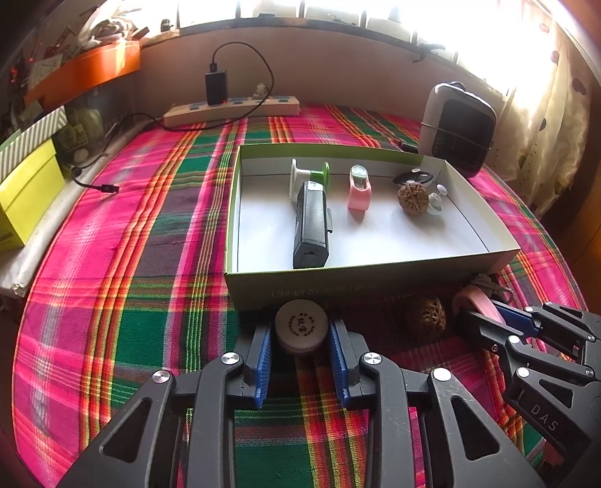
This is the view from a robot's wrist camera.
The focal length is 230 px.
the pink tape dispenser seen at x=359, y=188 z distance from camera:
7.4 inches.
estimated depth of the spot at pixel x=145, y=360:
4.0 inches.
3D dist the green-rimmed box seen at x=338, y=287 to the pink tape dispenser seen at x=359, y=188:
4.2 inches.
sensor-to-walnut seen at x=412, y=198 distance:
7.3 inches.
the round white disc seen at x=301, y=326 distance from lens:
4.2 inches.
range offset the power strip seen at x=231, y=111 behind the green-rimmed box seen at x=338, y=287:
8.7 inches.
